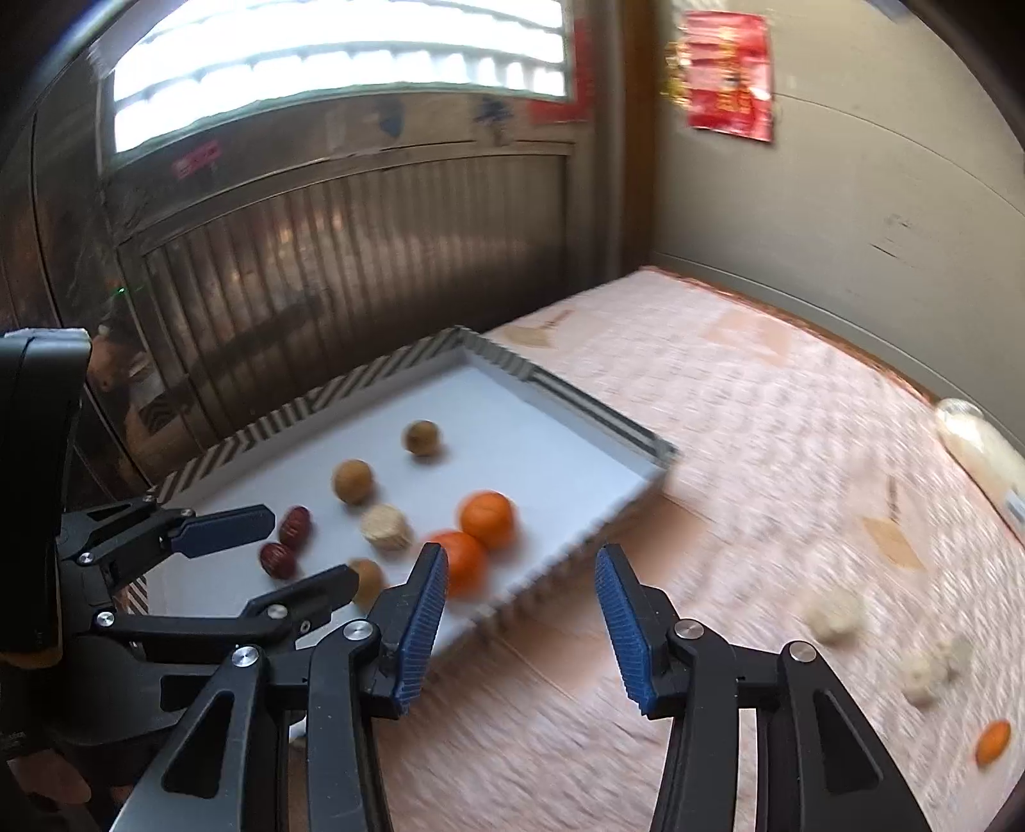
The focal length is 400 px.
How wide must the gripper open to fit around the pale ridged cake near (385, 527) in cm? 3.3
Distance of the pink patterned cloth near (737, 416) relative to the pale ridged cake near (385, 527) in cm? 28.0
